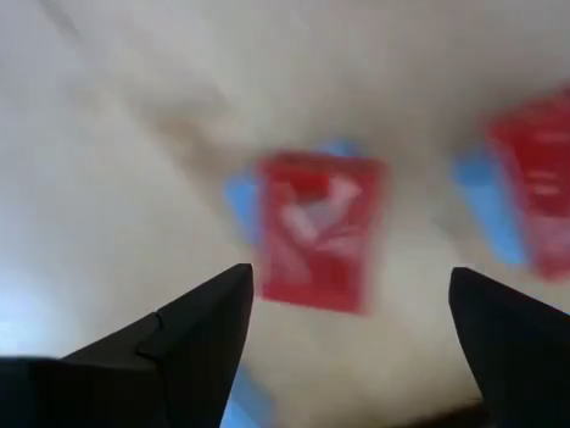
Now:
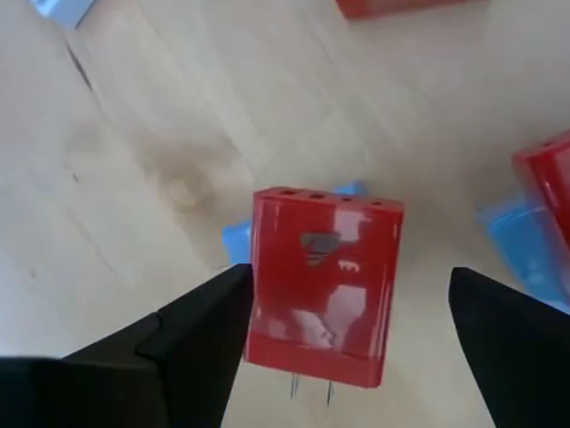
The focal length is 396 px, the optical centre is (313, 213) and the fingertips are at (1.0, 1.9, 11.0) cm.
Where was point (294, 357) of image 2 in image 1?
[297, 294]
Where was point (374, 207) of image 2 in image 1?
[359, 177]
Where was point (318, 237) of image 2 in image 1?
[312, 201]
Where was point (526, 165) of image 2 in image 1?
[496, 139]
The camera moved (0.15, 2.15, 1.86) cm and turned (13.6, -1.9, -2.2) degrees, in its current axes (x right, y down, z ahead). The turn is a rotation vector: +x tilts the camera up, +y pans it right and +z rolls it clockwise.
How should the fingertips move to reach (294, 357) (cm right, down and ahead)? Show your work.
In image 1: (297, 294)
Lens distortion: small
Corrected for the turn = (297, 294) rotated by (-13.6, 1.9, 2.2) degrees = (304, 398)
Shift in y = 398 - 357 = 41 px
Pixels from centre = 398 - 213 = 185 px
Depth = (focal length * move down - pixels from centre * move ahead) / shift = (396 * 2.15 - 185 * 1.86) / 41 = (851.4 - 344.1) / 41 = 507.3 / 41 = 12.4 cm
Right of the camera = (x - centre x) * depth / focal length = (294 - 313) * 12.4 / 396 = -0.6 cm
Down from the camera = (y - centre y) * depth / focal length = (357 - 213) * 12.4 / 396 = 4.5 cm
Offset = (right, down, depth) - fingertips = (-0.6, 4.5, 12.4) - (1.0, 1.9, 11.0) = (-1.6, 2.6, 1.4) cm
Would the fingertips close on that exact spot? no
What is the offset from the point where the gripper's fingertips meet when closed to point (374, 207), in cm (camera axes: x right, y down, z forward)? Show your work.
In image 1: (359, 177)
Lens distortion: small
Corrected for the turn = (359, 177) rotated by (-13.6, 1.9, 2.2) degrees = (372, 274)
Shift in y = 274 - 207 = 67 px
Pixels from centre = 274 - 213 = 61 px
Depth = (focal length * move down - pixels from centre * move ahead) / shift = (396 * 2.15 - 61 * 1.86) / 67 = (851.4 - 113.46) / 67 = 737.94 / 67 = 11.0 cm
Right of the camera = (x - centre x) * depth / focal length = (374 - 313) * 11.0 / 396 = 1.7 cm
Down from the camera = (y - centre y) * depth / focal length = (207 - 213) * 11.0 / 396 = -0.2 cm
Offset = (right, down, depth) - fingertips = (1.7, -0.2, 11.0) - (1.0, 1.9, 11.0) = (0.7, -2.1, 0.0) cm
Would the fingertips close on that exact spot? no
